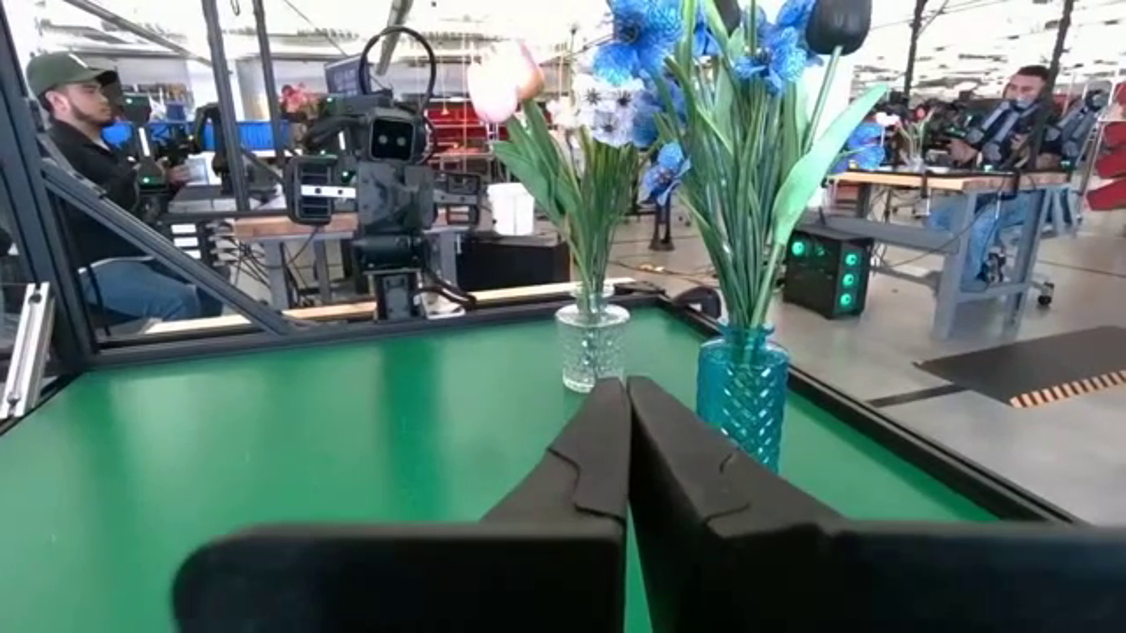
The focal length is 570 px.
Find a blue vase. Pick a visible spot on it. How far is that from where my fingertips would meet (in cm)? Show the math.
Where the fingertips would meet: at (613, 409), depth ≈ 10.9 cm
Blue vase: at (745, 363), depth ≈ 33.8 cm
Forward = object depth - fingertip depth = 33.8 - 10.9 = 22.9 cm
Right of the fingertips ≈ 10.1 cm
Down from the fingertips ≈ 1.2 cm
Distance = √(forward² + right² + down²) = √(22.9² + 10.1² + 1.2²) = 25.1 cm
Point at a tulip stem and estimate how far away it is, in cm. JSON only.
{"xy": [806, 141], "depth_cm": 30.8}
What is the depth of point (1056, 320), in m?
3.201
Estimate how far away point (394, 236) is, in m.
0.684
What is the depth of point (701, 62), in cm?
30.2
